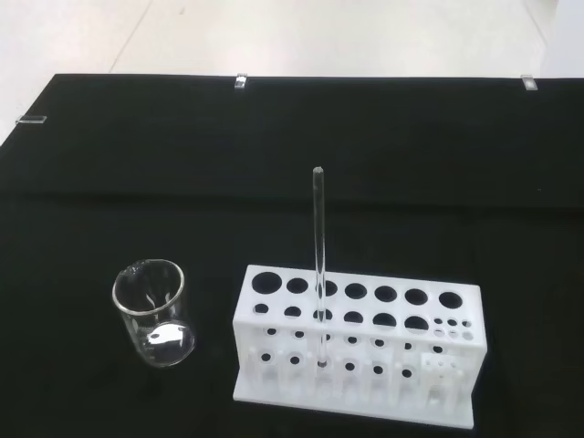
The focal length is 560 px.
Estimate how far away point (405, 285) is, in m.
0.539
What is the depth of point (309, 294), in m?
0.533
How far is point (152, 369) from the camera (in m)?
0.579
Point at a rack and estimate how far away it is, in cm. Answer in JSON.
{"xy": [359, 365], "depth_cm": 56.2}
